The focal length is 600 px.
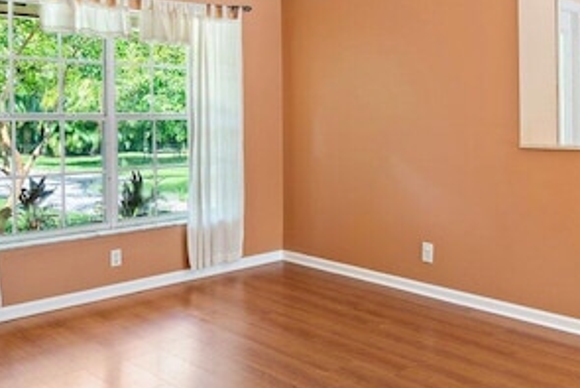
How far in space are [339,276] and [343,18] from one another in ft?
6.85

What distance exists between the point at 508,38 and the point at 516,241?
1.29 m

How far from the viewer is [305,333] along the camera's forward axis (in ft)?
12.1

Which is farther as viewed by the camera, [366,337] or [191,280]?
[191,280]

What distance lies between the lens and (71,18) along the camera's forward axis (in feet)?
14.2

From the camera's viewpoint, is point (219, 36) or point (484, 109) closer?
point (484, 109)

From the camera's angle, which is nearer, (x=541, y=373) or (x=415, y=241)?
(x=541, y=373)

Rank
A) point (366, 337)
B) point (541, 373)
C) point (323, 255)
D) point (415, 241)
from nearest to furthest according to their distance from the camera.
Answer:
point (541, 373)
point (366, 337)
point (415, 241)
point (323, 255)

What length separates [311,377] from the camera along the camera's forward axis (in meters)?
3.08

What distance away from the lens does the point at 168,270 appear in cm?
501

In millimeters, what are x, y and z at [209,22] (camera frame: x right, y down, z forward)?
(-619, -1381, 4866)

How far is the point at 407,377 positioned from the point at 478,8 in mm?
2317

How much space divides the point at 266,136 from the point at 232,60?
75cm

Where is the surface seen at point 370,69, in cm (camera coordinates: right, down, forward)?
(64, -97, 455)

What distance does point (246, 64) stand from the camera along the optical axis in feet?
17.0

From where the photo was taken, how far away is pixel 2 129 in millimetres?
4296

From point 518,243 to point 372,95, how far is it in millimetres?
1627

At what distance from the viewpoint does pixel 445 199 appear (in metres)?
4.09

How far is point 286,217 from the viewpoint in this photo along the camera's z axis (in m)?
5.54

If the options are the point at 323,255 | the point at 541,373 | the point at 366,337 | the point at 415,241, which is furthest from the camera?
the point at 323,255

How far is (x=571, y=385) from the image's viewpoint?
2.72 m

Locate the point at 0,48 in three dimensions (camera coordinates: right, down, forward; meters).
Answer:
(-1.84, -0.97, 4.24)

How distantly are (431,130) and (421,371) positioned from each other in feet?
5.76
